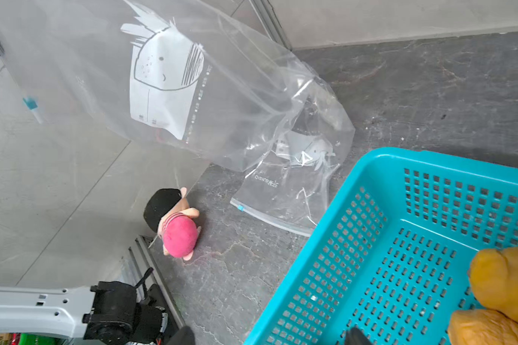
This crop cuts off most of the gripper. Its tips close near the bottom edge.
### Relative to the TCP, is the potato at 491,342 off to the right? (Y/N)
Y

### Give the along-axis distance from the fingertip plane to the potato at 491,342.
74 mm

### Quick one: is the teal perforated plastic basket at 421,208 leftward of the tool tip? (Y/N)
N

### What's the approach distance from the fingertips to the teal perforated plastic basket?
214 mm

